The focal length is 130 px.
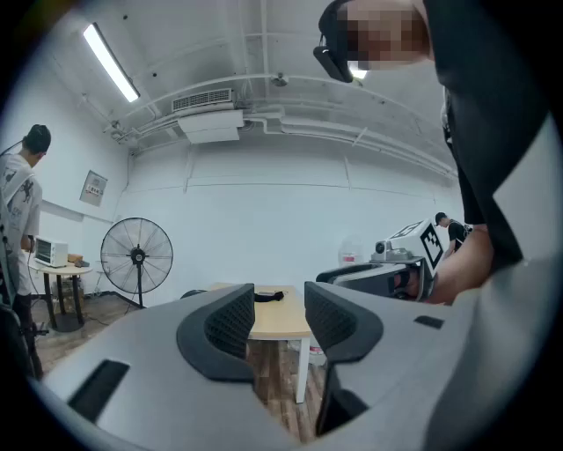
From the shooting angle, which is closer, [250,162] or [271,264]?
[271,264]

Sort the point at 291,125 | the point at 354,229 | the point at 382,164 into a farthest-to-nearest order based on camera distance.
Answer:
the point at 382,164
the point at 354,229
the point at 291,125

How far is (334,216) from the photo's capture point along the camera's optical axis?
192.9 cm

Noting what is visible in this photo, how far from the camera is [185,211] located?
1844 mm

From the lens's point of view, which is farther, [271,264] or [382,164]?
[382,164]

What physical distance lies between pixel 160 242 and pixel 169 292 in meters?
0.999

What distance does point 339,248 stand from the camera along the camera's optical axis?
183.5 centimetres

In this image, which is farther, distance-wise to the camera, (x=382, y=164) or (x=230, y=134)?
(x=382, y=164)

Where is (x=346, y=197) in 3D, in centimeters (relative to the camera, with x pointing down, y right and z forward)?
(-40.8, 105.7, 200.0)

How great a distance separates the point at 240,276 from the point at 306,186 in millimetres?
1636

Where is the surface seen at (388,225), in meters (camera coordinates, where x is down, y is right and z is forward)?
(0.051, 1.877, 1.948)

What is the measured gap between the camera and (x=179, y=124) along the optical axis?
1449 millimetres

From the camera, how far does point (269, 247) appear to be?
1.802 meters

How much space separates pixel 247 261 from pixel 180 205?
56.12 inches

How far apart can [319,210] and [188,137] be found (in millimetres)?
2471

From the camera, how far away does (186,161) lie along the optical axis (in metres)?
2.022

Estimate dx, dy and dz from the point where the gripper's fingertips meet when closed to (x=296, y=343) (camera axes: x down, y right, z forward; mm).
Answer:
(717, 90, 562)

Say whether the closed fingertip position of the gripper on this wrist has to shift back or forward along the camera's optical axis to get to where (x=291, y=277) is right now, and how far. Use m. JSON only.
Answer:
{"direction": "forward", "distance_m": 1.624}

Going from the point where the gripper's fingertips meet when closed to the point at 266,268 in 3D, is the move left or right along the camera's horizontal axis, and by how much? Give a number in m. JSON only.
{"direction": "left", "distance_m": 0.205}

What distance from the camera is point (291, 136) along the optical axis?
2.205 metres

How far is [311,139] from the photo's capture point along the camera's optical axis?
7.255 ft

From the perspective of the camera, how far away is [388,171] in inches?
85.98

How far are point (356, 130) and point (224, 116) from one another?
1.891m

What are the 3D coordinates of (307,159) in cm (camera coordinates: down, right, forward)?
(-107.2, 45.5, 210.8)

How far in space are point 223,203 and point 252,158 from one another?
0.901 metres

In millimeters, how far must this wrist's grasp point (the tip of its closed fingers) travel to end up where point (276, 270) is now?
1739

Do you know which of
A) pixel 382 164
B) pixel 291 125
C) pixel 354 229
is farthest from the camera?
pixel 382 164
